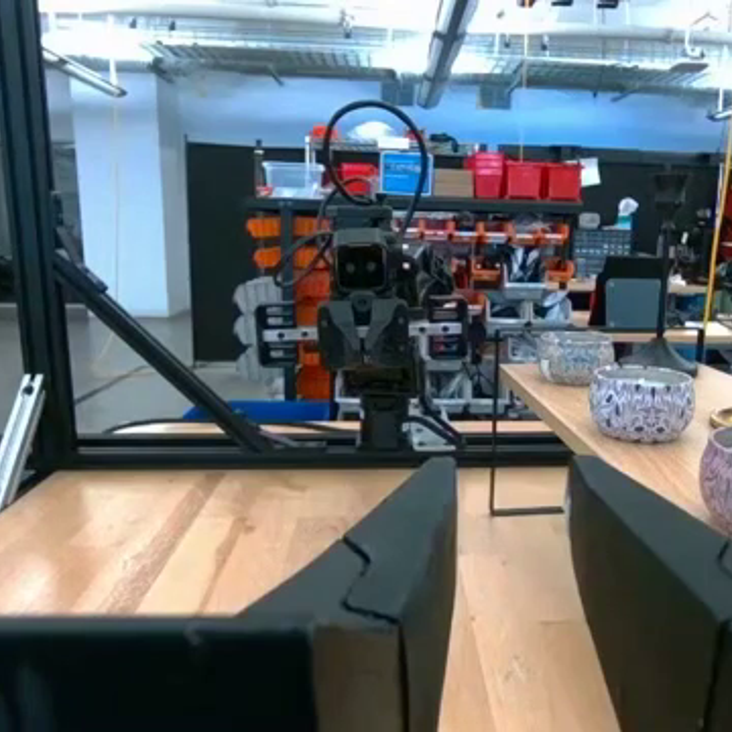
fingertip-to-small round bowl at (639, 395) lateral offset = 9.8cm right
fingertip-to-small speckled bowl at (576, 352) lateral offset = 9.0cm right
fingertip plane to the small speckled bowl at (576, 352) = 39.0cm
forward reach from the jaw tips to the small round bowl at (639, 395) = 24.8cm
